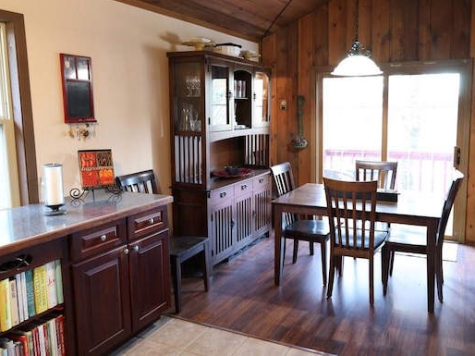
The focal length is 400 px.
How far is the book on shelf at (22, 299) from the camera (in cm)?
190.9
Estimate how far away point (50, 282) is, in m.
2.03
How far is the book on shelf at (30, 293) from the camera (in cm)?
194.1
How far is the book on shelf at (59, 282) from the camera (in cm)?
206.4
